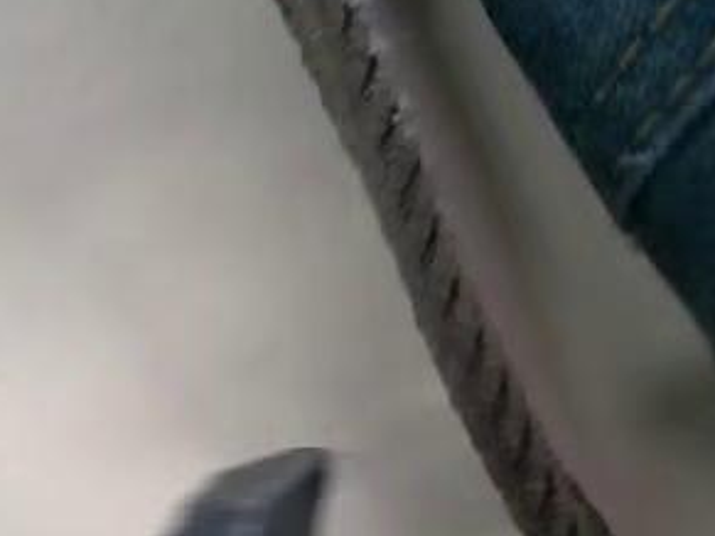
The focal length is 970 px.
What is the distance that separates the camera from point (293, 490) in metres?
0.08

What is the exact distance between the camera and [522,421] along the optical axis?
100 millimetres

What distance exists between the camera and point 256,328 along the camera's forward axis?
0.359 feet

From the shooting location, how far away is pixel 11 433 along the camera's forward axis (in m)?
0.11

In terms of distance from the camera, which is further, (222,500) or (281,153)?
(281,153)

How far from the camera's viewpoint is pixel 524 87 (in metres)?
0.11

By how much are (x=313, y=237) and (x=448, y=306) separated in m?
0.02

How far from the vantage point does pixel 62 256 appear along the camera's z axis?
0.11m

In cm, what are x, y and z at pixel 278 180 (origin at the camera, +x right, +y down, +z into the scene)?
(-0.8, -0.9, 11.1)

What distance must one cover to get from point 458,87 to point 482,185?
0.01 m

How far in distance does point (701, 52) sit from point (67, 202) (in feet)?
0.23

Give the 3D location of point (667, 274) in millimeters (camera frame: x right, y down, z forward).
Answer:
(34, 1, 103)

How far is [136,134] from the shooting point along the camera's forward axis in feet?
0.38

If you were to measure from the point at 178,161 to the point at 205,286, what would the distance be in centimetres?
1.4

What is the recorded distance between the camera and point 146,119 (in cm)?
11.5

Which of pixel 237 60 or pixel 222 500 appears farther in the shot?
pixel 237 60

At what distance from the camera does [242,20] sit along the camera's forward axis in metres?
0.11

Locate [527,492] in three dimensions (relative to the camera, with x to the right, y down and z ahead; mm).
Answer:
(18, 24, 99)

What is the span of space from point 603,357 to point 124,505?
0.182ft
